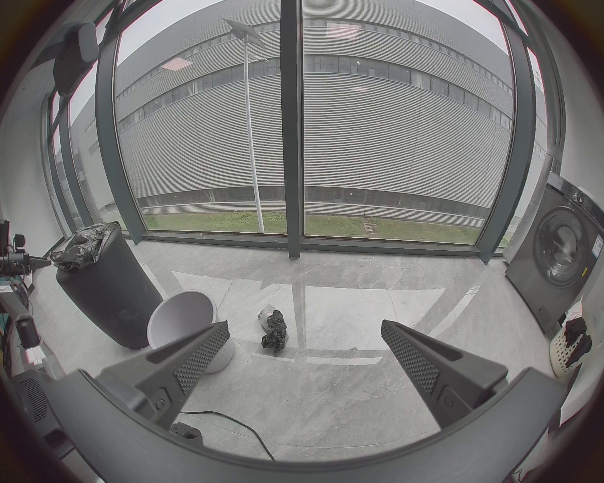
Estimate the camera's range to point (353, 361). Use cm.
49.9 cm

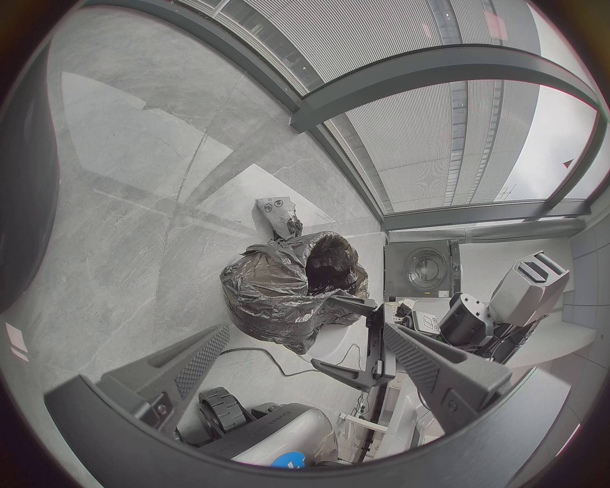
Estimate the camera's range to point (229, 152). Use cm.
38.0 cm

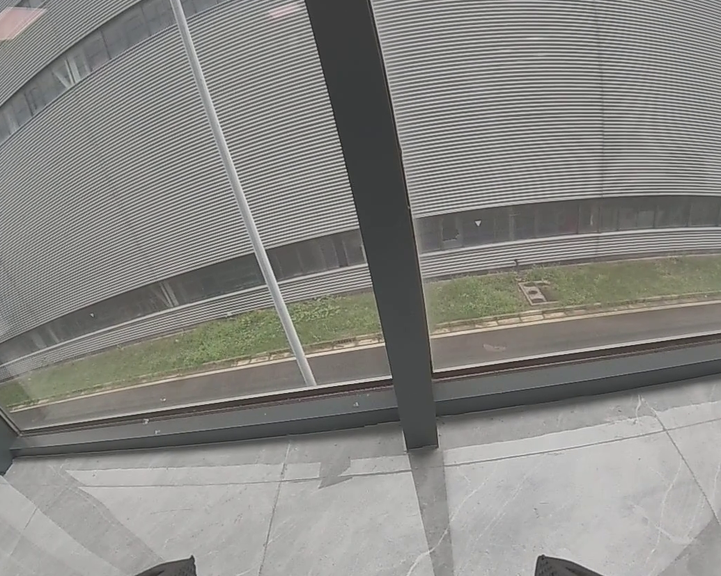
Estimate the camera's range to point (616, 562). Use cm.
35.1 cm

